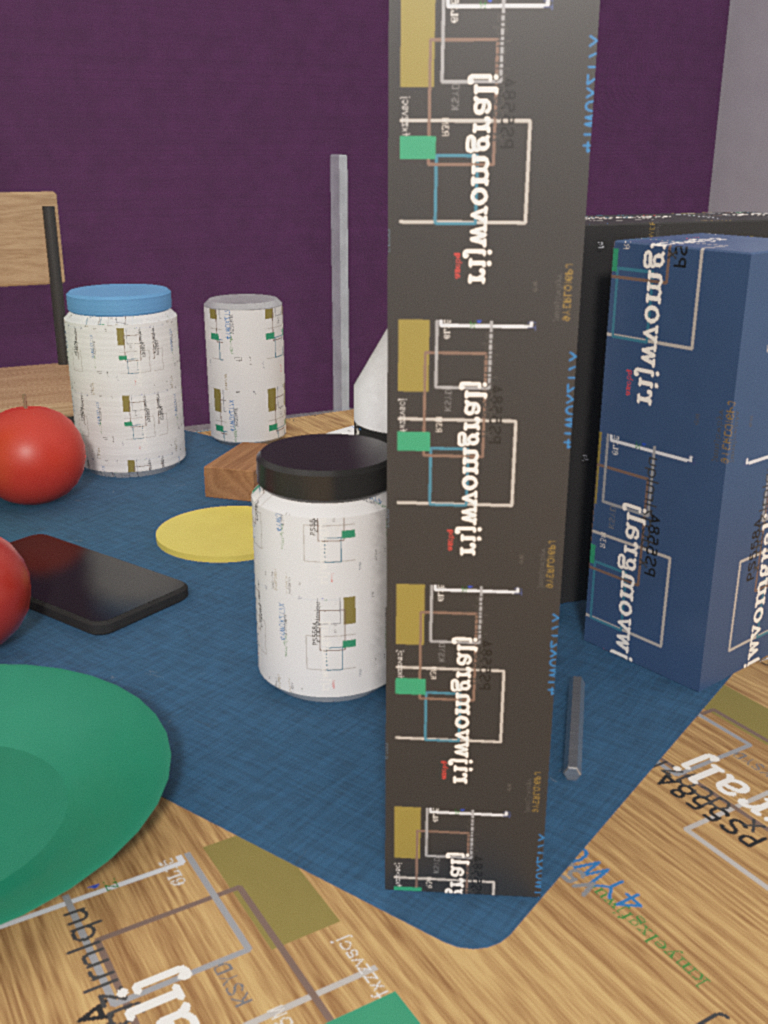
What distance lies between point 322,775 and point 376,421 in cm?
18.9

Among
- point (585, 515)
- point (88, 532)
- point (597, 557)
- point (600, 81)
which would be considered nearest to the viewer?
point (597, 557)

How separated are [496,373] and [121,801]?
21.8 cm

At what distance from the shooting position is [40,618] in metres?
0.570

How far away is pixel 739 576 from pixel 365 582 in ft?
0.586

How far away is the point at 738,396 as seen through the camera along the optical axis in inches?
17.64

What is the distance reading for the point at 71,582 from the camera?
597 mm

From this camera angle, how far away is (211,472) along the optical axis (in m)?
0.757

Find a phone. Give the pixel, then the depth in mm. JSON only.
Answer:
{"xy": [92, 586], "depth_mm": 591}

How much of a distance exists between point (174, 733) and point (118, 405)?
1.265 ft

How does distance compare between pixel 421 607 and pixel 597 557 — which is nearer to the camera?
pixel 421 607

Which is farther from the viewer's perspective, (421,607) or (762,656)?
(762,656)

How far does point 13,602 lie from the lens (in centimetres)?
51.5

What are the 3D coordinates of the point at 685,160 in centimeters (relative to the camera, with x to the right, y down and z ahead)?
(124.2, -144.8, 425.8)

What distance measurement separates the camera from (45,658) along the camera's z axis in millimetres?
526

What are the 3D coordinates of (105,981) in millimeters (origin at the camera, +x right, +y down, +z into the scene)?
(-88, 148, 325)

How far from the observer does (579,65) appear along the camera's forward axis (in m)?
0.270

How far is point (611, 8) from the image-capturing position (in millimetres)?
3901

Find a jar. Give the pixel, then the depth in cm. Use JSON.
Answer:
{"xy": [321, 565], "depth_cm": 45.7}
